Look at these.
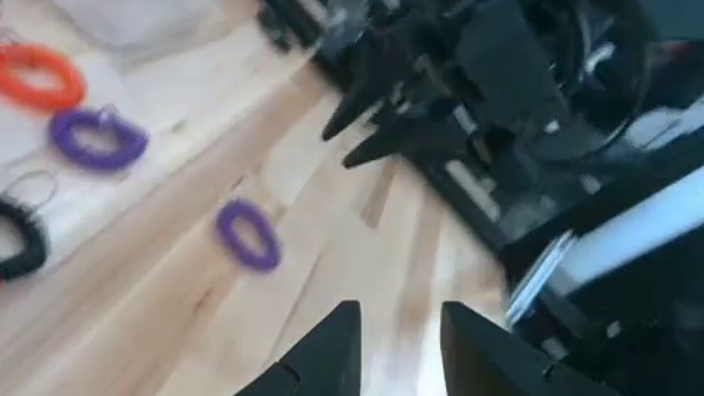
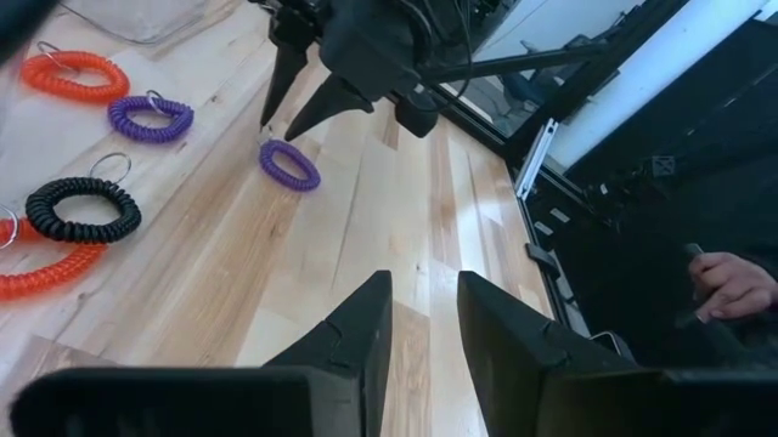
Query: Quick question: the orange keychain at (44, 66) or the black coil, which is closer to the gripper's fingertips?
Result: The black coil
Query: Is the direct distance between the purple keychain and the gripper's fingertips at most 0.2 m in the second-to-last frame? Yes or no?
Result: No
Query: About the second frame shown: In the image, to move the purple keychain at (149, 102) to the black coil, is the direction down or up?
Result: Down
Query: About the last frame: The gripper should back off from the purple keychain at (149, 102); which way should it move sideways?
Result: Right
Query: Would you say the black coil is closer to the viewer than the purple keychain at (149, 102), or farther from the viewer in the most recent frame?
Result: Closer
